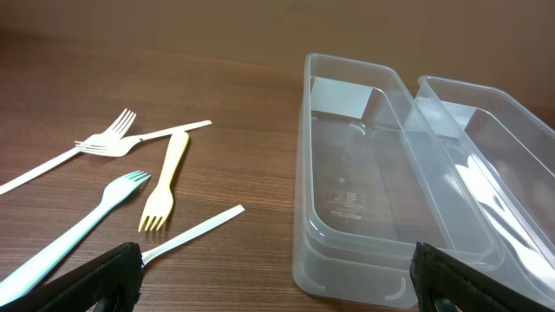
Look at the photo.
Side of the yellow fork at (x=165, y=181) the gripper is on (as seen in the image): right
In order to be centred horizontally, the light blue fork at (x=87, y=226) would have to be shifted to the right.
